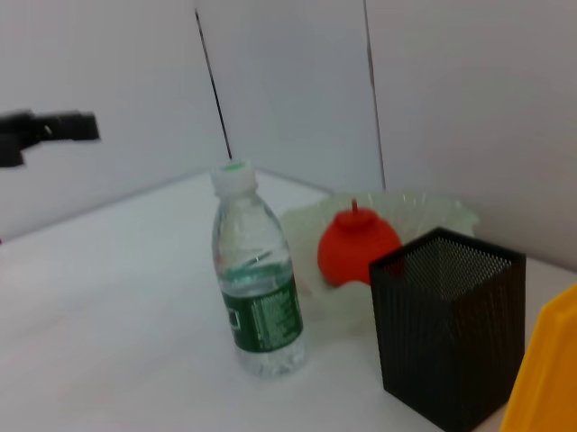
Q1. Camera distance of the spot at pixel 67,48?
A: 373 mm B: 1803 mm C: 3962 mm D: 820 mm
A1. D

Q2. In terms of distance to the camera, which is greater: the spot at pixel 425,73 or the spot at pixel 120,154?
A: the spot at pixel 120,154 B: the spot at pixel 425,73
A2. A

Q3. How far off is the spot at pixel 434,117 from whoever took this picture?
A: 835 mm B: 581 mm
A3. B

Q4. From this vantage point, how far off is the spot at pixel 70,53?
A: 376 mm B: 825 mm
A4. B

Q5. From the camera, how far is the spot at pixel 563,340?
A: 277 mm B: 599 mm C: 1293 mm
A5. A

Q6. What's the range from the camera to the spot at pixel 483,316?
A: 114 mm B: 334 mm C: 195 mm D: 573 mm
A6. B

